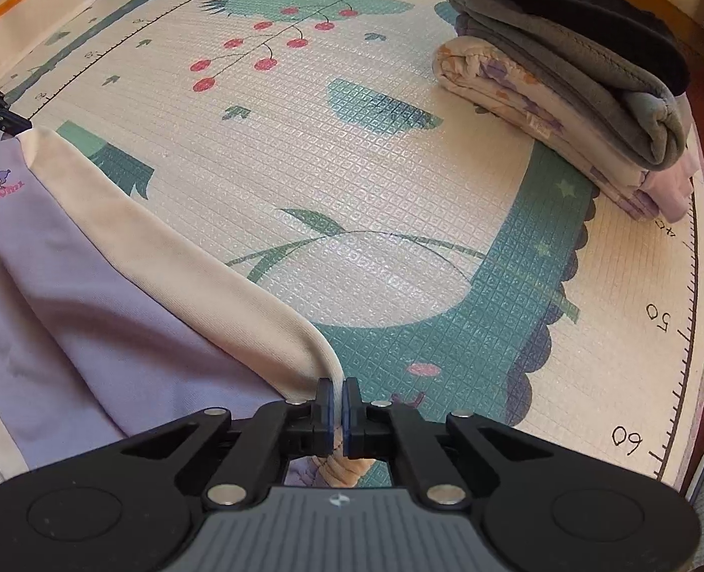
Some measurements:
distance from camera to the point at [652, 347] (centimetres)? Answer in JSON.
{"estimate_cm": 20.7}
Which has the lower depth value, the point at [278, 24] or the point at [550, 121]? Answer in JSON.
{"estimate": "point at [550, 121]"}
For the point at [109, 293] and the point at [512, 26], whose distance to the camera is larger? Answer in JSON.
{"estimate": "point at [512, 26]"}
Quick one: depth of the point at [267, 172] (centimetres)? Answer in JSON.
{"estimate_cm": 26.4}
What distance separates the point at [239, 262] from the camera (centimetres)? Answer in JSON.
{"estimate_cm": 23.2}
